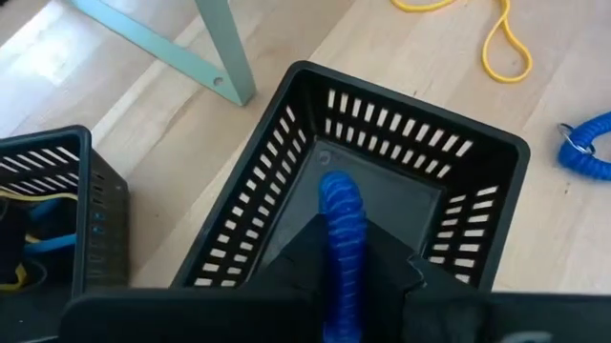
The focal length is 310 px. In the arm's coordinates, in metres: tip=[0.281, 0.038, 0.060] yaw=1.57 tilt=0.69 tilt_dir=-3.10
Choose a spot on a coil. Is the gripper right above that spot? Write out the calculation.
Coil: pixel (339, 239)
Going straight down, the gripper lands at: (336, 228)
Gap right in the image ~ 0.000 m
Gap up in the image ~ -0.007 m
Image right, in the arm's axes = (cos(yaw), sin(yaw)) = (cos(1.57), sin(1.57)) = (0.001, 1.000)
Image up, in the arm's axes = (-sin(yaw), cos(yaw)) = (-1.000, 0.001)
Move = gap right * image right + gap up * image up = 0.000 * (0.001, 1.000) + (-0.007) * (-1.000, 0.001) = (0.007, 0.000) m
Goal = tip + move = (0.281, 0.038) + (0.007, 0.000) = (0.288, 0.038) m
Distance to move = sqrt(0.007**2 + 0.000**2) = 0.007 m
Lined up (within 0.02 m)? 0.007 < 0.02, so yes
